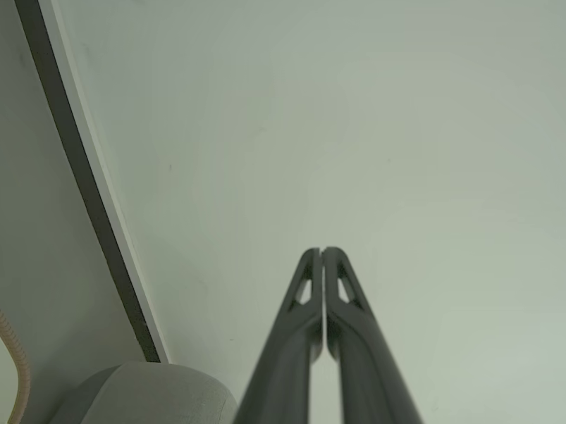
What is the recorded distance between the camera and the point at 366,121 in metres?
0.604

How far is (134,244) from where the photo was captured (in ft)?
2.583

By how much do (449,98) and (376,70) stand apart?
135 millimetres

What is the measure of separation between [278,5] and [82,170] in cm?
48.2

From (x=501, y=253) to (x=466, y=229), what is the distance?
106mm

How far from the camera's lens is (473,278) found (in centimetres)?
72.9

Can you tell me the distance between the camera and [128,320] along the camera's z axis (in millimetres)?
897

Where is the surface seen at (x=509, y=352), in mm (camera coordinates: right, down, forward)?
(591, 368, 820)

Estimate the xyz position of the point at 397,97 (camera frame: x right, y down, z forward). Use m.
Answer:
(0.195, -0.195, 0.579)

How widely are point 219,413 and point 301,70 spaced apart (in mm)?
626

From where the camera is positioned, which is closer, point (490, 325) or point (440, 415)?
point (490, 325)

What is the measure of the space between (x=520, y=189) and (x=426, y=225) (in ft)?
0.613

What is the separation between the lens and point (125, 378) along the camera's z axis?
2.171 feet

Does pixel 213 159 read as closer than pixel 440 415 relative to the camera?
Yes

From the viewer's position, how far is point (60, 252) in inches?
26.75

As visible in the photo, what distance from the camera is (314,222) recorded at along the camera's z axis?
71.1 centimetres

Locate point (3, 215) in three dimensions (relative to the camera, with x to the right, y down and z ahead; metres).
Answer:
(-0.436, 0.006, 0.563)

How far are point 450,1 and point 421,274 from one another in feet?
1.698

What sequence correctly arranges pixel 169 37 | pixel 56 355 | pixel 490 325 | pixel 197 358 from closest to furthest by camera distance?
pixel 169 37 < pixel 56 355 < pixel 490 325 < pixel 197 358

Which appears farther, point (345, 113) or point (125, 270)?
point (125, 270)

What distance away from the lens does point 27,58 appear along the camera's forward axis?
23.78 inches

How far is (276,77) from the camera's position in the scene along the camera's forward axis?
59.0 cm

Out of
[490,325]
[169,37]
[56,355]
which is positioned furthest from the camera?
[490,325]
